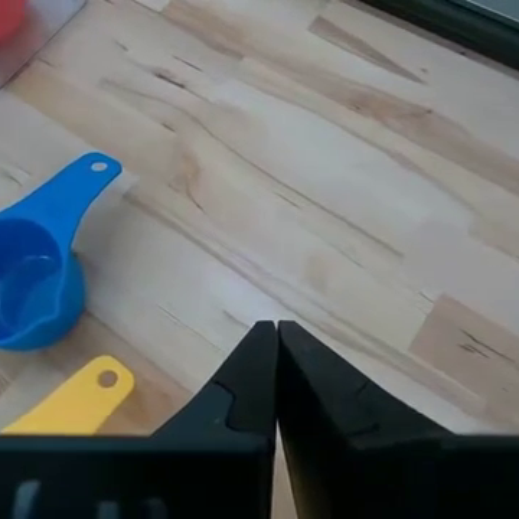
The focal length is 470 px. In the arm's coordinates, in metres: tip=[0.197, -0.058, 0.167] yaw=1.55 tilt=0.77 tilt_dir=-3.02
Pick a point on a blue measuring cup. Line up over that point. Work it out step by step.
Blue measuring cup: pixel (10, 283)
Spot straight below the gripper: (291, 413)
Offset right in the image: about -0.185 m
Offset up in the image: about 0.085 m
Image right, in the arm's axes = (cos(yaw), sin(yaw)) = (cos(1.55), sin(1.55)) = (0.021, 1.000)
Image up, in the arm's axes = (-sin(yaw), cos(yaw)) = (-1.000, 0.021)
Move = offset right * image right + offset up * image up = -0.185 * (0.021, 1.000) + 0.085 * (-1.000, 0.021) = (-0.089, -0.183) m
Goal = tip + move = (0.197, -0.058) + (-0.089, -0.183) = (0.108, -0.241) m
Length of the move = sqrt((-0.089)^2 + (-0.183)^2) = 0.203 m
Lined up to begin with (within 0.02 m)? 0.203 >= 0.02, so no
